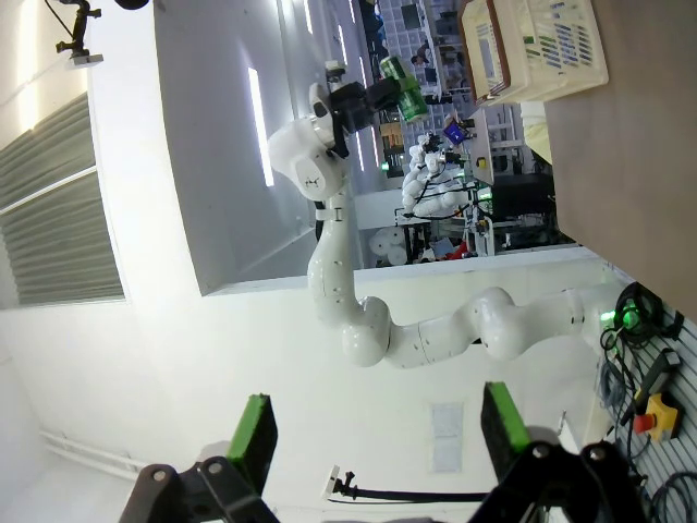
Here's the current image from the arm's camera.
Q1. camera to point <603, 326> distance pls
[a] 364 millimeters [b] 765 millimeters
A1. [b] 765 millimeters

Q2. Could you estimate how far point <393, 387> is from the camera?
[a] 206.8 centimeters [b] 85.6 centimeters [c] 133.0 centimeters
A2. [a] 206.8 centimeters

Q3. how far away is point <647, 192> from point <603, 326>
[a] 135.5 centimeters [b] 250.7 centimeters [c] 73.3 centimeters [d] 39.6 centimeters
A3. [d] 39.6 centimeters

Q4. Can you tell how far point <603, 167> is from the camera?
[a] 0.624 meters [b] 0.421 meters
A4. [a] 0.624 meters

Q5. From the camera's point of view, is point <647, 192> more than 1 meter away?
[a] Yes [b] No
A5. [b] No

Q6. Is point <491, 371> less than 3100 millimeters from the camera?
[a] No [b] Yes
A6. [b] Yes

